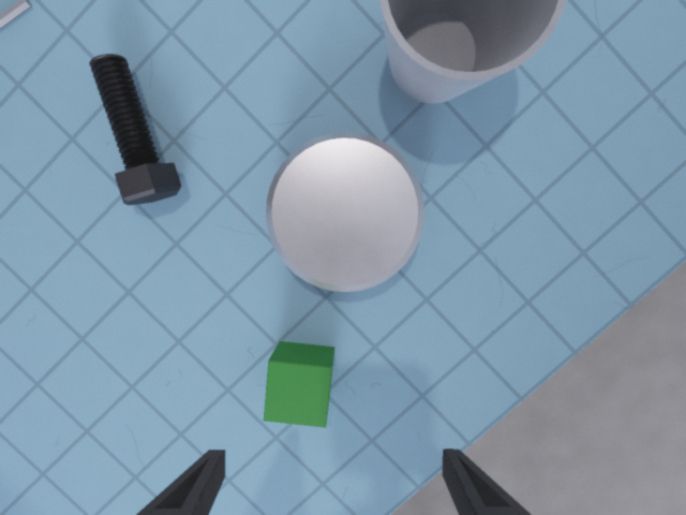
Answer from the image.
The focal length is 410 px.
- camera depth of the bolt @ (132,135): 22.4 cm
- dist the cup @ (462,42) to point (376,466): 26.5 cm
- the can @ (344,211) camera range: 21.4 cm
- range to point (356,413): 26.2 cm
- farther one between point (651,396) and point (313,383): point (651,396)
